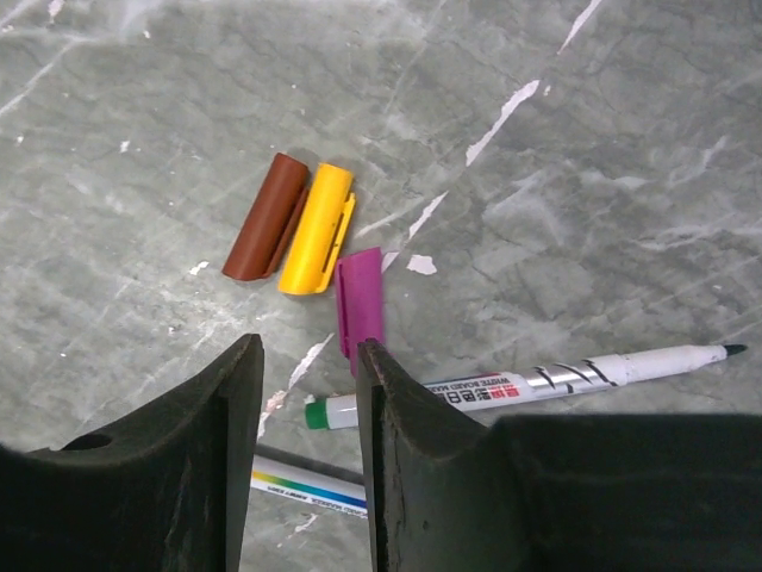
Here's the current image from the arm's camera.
If rows were numbered upward starting from the bottom edge, which of the green cap at column 314, row 410 or the magenta-purple pen cap at column 356, row 268 would be in a lower-numbered row?
[A] the magenta-purple pen cap
[B] the green cap
B

If the photo is trimmed a little at a time from the top, which of the green cap at column 314, row 410 or the yellow cap at column 329, row 207 gets cut off first?
[A] the yellow cap
[B] the green cap
A

